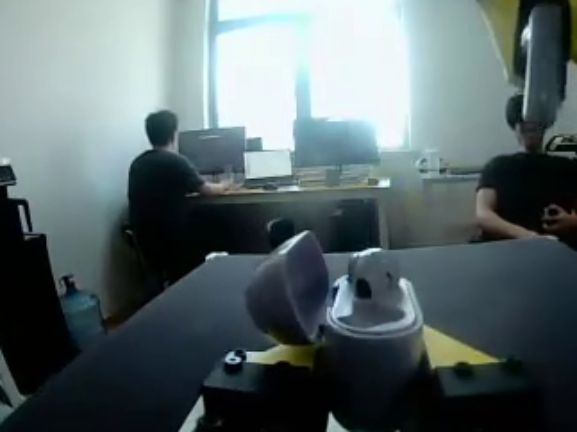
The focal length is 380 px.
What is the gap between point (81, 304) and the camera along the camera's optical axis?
5.078 ft

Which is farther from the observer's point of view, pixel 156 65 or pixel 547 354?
pixel 156 65

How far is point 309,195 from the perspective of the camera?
2.02 m

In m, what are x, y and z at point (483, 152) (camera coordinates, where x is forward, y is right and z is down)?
(2.375, 1.365, -0.444)

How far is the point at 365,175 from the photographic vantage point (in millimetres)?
2332

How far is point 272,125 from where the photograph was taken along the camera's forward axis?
2.88m

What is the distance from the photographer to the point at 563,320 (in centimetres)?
31.0

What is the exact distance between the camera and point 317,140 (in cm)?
237.6

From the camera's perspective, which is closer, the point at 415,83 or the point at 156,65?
the point at 415,83

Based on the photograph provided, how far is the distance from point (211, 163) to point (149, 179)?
28.32 inches

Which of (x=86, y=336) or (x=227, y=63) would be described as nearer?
(x=86, y=336)

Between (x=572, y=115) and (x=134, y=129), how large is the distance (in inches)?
127.61

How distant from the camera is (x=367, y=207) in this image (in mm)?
2137

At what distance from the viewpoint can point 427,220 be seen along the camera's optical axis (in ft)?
7.51

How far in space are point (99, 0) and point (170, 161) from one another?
1.26 metres

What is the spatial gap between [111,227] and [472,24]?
2917mm

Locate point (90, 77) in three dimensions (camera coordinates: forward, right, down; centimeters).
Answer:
(205.4, -131.4, -82.5)
